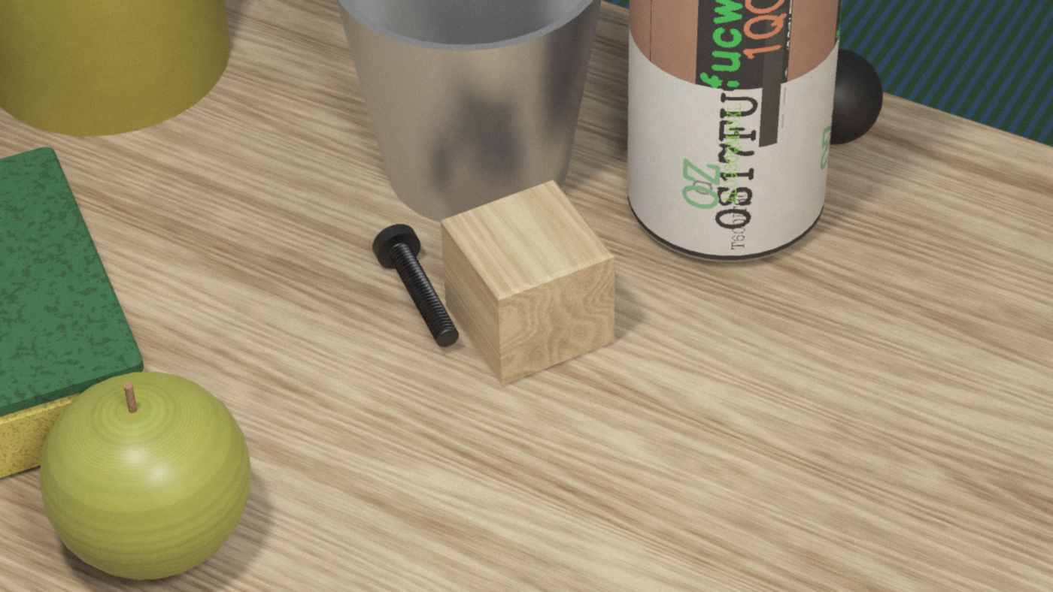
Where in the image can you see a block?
(529, 281)

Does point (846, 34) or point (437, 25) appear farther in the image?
point (846, 34)

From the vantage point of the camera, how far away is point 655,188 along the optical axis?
0.793 metres

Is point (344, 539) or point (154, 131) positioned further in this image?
point (154, 131)

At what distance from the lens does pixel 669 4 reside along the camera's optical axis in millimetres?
737

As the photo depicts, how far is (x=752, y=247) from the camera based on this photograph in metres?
0.797

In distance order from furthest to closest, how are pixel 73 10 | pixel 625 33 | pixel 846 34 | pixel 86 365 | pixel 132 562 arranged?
pixel 846 34, pixel 625 33, pixel 73 10, pixel 86 365, pixel 132 562

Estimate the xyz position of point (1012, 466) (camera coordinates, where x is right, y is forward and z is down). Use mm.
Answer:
(147, 742, 52)

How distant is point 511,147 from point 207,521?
0.565 feet

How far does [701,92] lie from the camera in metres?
0.753

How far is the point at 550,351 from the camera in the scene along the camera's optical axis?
2.523ft

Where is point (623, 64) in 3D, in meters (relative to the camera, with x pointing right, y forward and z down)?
(0.035, 0.880, -0.083)

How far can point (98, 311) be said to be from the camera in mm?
751

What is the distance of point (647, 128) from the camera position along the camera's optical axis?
78.0 cm

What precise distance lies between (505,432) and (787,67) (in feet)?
0.463

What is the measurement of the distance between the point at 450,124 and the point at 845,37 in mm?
1540

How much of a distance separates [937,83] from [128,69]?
4.858 feet

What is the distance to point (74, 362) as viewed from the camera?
2.415 ft
